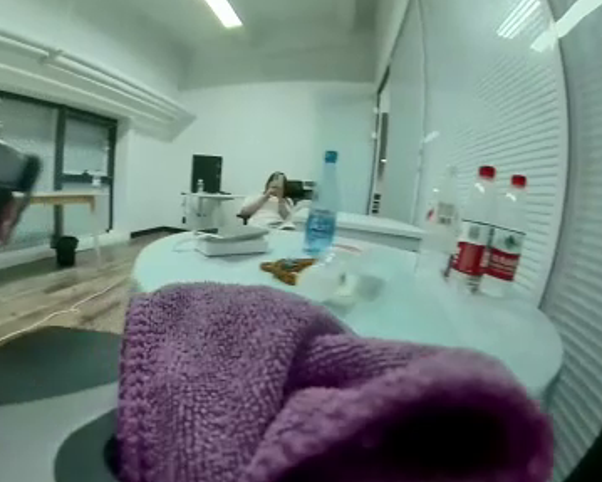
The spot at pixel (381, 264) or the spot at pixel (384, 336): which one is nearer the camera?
the spot at pixel (384, 336)
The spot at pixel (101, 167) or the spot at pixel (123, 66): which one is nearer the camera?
the spot at pixel (123, 66)
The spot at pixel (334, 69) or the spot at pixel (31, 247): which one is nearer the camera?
the spot at pixel (31, 247)
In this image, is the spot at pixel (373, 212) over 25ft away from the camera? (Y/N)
N
